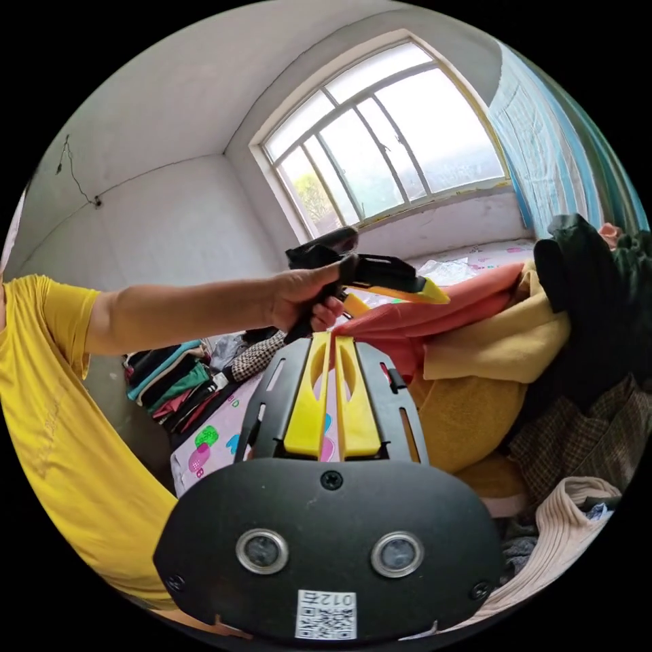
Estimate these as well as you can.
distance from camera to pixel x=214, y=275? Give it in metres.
It's roughly 2.49 metres from the lens.
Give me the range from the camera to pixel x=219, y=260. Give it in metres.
That's 2.54 metres.
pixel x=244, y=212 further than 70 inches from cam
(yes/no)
Yes
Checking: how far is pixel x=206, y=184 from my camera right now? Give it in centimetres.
I'd say 219 centimetres.
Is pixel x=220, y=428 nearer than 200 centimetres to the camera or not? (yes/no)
Yes
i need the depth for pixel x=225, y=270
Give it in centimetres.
Approximately 261 centimetres.
